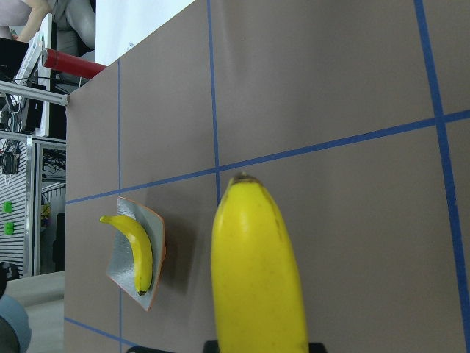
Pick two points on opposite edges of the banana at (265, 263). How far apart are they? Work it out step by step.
True span: about 3.5 cm
Edge pixels: (211, 269), (295, 261)
Apparent span = sqrt((295 - 211)^2 + (269 - 261)^2) = 84 px
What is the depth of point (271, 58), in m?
0.613
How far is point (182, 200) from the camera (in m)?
0.764
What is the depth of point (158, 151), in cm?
84.2
